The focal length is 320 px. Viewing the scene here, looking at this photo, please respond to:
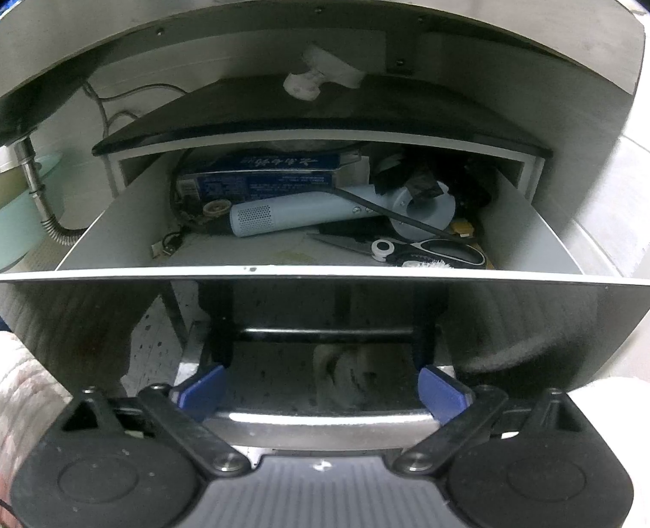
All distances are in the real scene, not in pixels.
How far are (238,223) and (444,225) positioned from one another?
22.6cm

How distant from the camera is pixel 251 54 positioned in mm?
463

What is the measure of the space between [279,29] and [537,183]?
1.534 feet

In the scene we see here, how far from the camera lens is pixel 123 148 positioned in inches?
9.73

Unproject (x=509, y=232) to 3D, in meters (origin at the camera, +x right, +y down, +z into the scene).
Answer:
(0.189, -0.036, 0.288)

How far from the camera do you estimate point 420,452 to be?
57mm

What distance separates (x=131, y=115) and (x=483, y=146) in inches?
24.52

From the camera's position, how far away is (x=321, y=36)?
0.452m

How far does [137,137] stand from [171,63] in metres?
0.353

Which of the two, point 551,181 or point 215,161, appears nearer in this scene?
point 551,181

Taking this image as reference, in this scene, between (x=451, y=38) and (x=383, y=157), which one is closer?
(x=383, y=157)

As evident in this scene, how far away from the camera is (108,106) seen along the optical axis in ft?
1.593

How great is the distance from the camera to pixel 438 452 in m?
0.057

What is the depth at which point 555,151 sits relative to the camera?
254 mm

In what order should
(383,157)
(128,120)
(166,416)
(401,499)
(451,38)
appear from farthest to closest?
(128,120), (451,38), (383,157), (166,416), (401,499)

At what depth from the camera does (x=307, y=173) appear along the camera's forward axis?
338 millimetres

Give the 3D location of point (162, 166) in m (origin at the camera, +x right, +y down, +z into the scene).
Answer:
(-0.193, -0.121, 0.335)

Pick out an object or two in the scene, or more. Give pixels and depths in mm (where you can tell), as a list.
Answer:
- drawer (322, 278)
- pale blue hair dryer (309, 216): 339 mm
- blue box (266, 175): 342 mm
- thin black rod (403, 216): 320 mm
